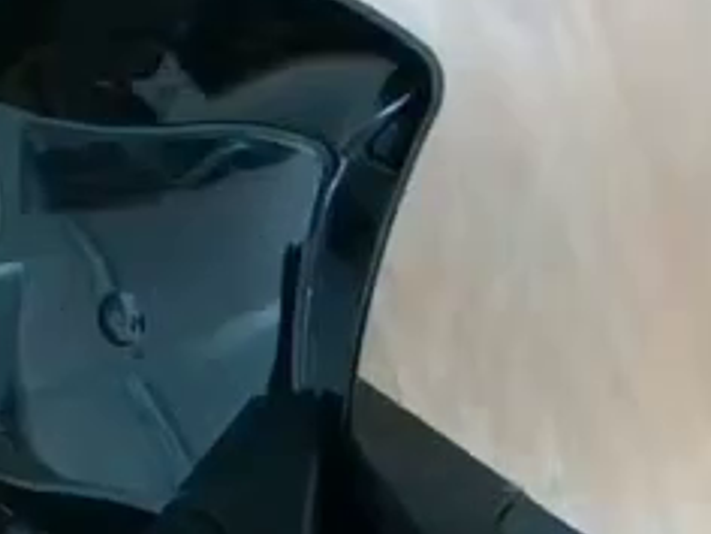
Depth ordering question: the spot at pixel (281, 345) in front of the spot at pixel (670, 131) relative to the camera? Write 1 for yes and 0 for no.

1

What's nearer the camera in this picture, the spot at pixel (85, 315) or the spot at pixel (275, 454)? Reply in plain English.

That's the spot at pixel (275, 454).

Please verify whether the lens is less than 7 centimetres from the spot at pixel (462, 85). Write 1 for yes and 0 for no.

0

